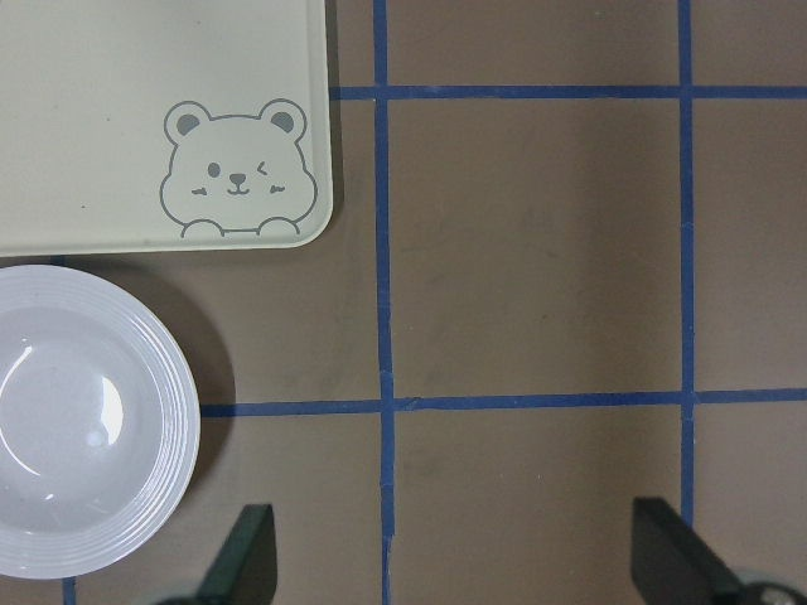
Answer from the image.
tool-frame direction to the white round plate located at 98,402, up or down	Down.
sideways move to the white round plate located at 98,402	Left: 24.2 centimetres.
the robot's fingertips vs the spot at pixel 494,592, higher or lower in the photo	Higher.
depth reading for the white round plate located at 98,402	43.8 centimetres.
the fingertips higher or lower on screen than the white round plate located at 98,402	Lower.
